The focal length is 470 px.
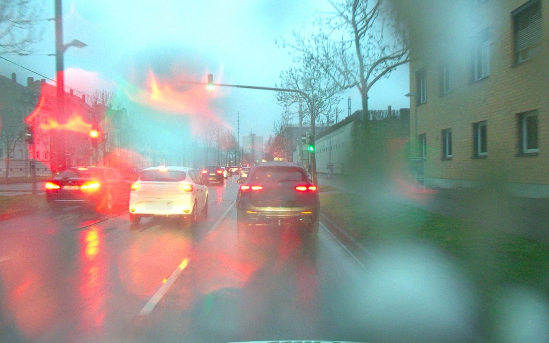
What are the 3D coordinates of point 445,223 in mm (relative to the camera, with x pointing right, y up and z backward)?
(3760, -1080, -10176)

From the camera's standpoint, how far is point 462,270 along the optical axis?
19.8 ft

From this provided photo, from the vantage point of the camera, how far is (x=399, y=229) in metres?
9.69

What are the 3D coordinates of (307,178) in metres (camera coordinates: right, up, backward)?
(0.67, -0.13, -9.59)

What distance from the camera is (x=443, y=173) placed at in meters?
25.0

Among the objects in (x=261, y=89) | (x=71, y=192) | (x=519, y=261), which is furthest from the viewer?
(x=261, y=89)

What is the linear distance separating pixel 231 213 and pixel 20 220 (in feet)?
26.4

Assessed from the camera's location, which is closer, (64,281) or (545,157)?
(64,281)

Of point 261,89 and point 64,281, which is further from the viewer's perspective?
point 261,89

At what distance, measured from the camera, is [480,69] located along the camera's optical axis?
2184 cm

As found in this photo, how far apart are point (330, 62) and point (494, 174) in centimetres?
860

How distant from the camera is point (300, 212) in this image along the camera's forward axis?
957 cm

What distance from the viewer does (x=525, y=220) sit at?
1081cm

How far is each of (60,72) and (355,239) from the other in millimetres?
15050

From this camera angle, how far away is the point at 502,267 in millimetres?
5934

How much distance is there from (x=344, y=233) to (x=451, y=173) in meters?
16.5

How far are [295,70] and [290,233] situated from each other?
19.5 m

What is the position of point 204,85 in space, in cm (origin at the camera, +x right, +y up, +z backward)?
(-368, 436, -2473)

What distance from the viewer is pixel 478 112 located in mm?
20873

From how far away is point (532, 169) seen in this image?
1677 cm

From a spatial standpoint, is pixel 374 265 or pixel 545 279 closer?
pixel 545 279

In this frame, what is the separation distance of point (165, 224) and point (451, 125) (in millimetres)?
17354

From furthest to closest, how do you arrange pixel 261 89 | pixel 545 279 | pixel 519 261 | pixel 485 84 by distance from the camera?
pixel 261 89, pixel 485 84, pixel 519 261, pixel 545 279
